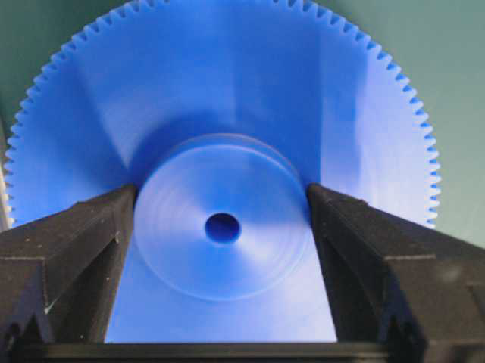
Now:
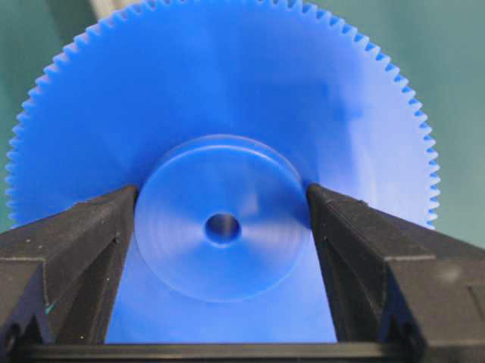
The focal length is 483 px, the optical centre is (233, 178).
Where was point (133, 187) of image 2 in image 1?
moved
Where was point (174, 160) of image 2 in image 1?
moved
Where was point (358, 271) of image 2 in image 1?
on the gripper
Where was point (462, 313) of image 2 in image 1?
on the gripper
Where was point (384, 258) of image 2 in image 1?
on the gripper
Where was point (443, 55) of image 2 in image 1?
out of view
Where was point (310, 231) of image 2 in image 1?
moved
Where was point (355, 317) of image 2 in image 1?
on the gripper
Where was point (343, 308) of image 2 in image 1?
on the gripper
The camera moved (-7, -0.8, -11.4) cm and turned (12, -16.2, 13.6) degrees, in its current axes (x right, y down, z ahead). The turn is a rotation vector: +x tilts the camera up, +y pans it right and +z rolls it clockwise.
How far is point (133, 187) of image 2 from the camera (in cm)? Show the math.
Same point in image 1: it moved, so can't triangulate
Estimated depth ≈ 16.2 cm
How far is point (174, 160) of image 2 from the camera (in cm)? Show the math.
Same point in image 1: it moved, so can't triangulate
Estimated depth ≈ 15.4 cm
